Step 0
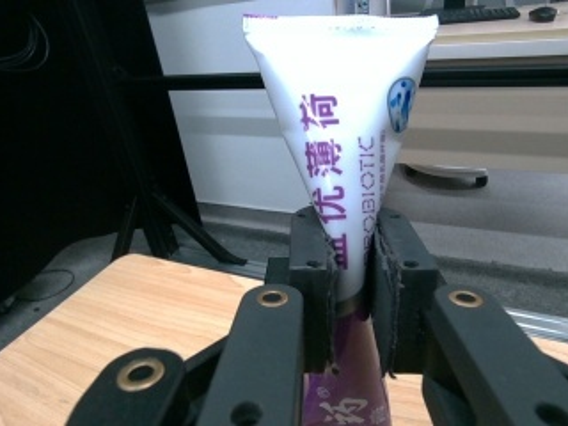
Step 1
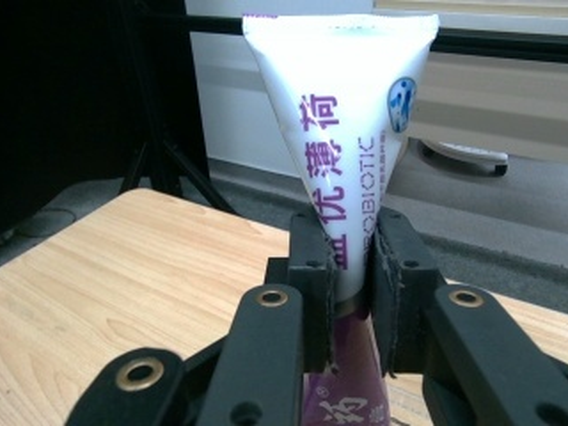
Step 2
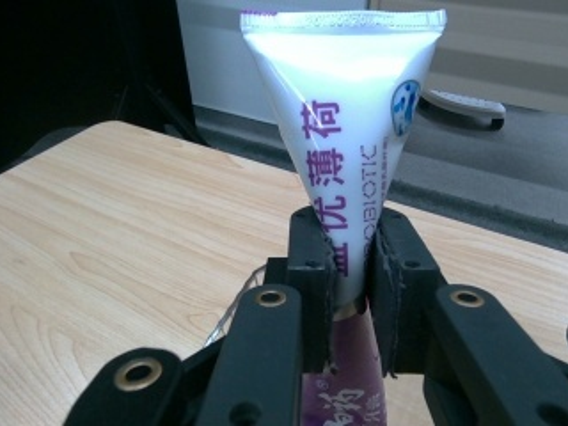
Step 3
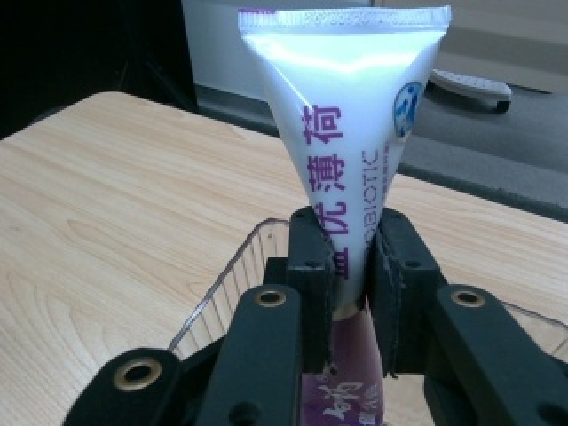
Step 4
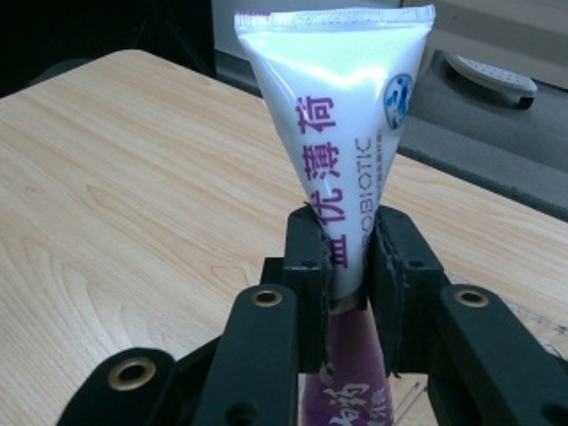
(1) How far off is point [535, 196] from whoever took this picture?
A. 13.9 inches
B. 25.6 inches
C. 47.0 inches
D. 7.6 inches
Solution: C
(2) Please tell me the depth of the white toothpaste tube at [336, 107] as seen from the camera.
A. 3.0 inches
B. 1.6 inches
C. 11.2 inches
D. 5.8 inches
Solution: A
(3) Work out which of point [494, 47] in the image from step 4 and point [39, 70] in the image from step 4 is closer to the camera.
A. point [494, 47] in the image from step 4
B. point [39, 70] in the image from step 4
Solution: A
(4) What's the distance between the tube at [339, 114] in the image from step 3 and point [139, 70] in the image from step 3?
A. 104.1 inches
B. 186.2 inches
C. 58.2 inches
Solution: C
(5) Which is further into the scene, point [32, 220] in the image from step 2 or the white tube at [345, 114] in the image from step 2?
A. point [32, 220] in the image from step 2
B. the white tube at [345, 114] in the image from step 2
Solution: A
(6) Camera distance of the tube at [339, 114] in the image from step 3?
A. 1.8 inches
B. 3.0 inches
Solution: B
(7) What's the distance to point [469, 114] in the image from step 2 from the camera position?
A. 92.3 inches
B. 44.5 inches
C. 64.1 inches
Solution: C
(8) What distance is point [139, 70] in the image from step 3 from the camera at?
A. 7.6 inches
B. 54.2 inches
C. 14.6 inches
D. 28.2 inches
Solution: B
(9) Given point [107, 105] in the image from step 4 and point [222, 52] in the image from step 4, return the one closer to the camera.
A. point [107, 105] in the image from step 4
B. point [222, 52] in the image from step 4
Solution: A
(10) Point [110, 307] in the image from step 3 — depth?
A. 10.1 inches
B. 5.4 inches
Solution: A
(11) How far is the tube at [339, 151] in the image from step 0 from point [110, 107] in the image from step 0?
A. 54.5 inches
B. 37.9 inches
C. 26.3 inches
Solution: A
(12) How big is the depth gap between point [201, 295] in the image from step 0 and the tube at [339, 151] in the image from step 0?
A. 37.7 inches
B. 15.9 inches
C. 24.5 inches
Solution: B
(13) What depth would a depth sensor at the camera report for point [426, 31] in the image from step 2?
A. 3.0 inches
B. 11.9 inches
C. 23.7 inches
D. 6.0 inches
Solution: A
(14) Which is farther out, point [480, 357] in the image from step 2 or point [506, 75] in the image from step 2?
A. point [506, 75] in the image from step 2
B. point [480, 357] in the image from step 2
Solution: A
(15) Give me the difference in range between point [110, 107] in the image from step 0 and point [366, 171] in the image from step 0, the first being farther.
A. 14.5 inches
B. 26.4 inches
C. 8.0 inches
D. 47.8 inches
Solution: D
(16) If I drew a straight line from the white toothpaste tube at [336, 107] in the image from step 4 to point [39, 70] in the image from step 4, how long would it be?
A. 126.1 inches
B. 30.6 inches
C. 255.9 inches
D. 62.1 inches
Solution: D
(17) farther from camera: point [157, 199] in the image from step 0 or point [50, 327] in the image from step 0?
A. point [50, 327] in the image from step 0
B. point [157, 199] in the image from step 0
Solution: B
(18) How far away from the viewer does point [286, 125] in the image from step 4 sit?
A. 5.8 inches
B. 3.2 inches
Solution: B
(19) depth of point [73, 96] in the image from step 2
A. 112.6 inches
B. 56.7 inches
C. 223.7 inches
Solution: B
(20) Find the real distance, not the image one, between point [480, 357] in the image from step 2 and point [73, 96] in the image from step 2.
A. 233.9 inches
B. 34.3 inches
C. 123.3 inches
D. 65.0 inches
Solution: D
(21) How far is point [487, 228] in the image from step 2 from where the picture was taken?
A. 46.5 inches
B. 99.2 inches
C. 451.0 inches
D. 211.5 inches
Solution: A
